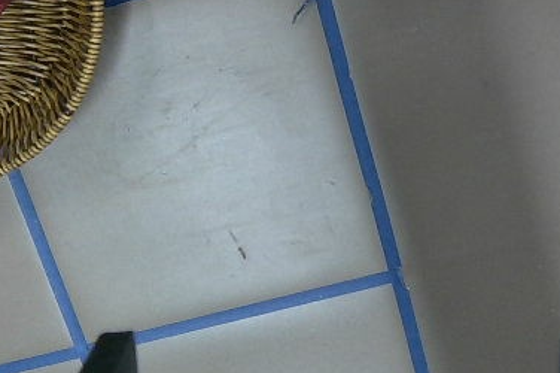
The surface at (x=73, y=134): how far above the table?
0.0 centimeters
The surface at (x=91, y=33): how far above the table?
2.4 centimeters
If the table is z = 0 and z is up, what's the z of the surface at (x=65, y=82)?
1.9 centimeters
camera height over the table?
44.5 centimeters
